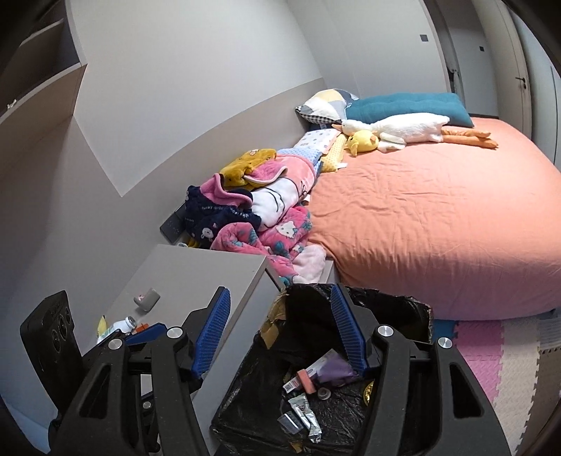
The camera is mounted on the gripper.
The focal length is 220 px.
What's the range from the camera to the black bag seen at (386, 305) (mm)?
350mm
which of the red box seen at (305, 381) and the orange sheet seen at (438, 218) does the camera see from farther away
The orange sheet
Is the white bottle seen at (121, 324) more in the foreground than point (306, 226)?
Yep
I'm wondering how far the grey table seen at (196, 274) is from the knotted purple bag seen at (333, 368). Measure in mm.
405mm
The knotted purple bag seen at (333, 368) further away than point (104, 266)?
Nope
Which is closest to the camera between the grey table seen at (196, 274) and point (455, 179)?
The grey table seen at (196, 274)
